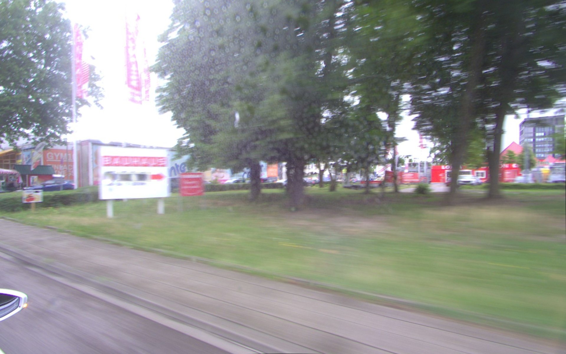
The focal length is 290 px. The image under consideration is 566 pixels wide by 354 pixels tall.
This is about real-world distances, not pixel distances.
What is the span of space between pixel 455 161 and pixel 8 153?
187 ft

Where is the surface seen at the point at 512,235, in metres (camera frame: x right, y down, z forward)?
(5.52, 1.23, 6.98)

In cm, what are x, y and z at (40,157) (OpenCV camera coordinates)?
(-2752, -273, 3276)

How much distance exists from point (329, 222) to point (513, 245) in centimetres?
476

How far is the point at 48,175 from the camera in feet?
108

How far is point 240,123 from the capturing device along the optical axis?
10541 millimetres

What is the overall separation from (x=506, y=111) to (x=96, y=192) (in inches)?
887

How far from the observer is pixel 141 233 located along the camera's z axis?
23.6ft

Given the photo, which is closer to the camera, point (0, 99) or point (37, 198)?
point (37, 198)

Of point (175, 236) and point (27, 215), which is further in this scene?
point (27, 215)

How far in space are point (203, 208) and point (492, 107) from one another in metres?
15.9

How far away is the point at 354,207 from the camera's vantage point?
15.1 m

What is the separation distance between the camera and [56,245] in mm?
6683

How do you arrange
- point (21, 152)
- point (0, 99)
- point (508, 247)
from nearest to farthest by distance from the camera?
point (508, 247) < point (0, 99) < point (21, 152)

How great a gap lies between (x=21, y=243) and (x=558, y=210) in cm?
1761

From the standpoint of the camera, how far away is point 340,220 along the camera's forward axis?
32.7ft

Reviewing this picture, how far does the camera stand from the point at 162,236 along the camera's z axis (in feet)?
22.5

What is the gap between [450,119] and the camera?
11738 millimetres

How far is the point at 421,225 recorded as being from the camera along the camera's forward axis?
28.0 ft

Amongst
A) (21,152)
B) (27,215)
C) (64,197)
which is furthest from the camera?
(21,152)

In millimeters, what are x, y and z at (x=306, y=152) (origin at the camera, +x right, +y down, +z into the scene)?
(916, -1135, 11493)

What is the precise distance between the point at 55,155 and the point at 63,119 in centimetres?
1150

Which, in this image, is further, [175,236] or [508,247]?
[175,236]
